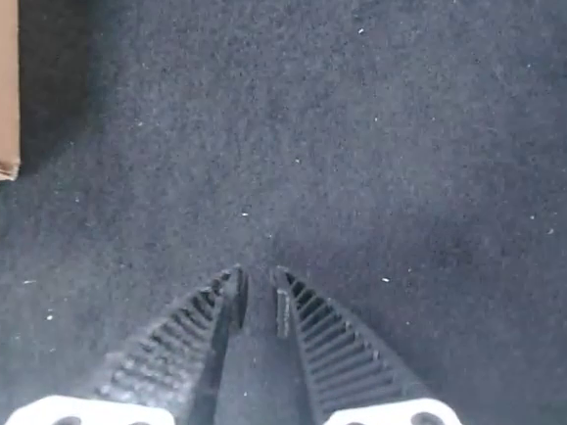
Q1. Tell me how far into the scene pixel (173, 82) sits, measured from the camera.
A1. 15.5 cm.

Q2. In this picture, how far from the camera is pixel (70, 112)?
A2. 15.7 cm.

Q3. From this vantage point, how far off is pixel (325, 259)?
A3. 14.3 cm.

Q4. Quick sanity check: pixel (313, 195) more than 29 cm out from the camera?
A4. No.

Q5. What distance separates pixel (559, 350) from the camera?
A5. 14.2 cm.

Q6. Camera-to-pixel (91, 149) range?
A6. 15.6 cm.

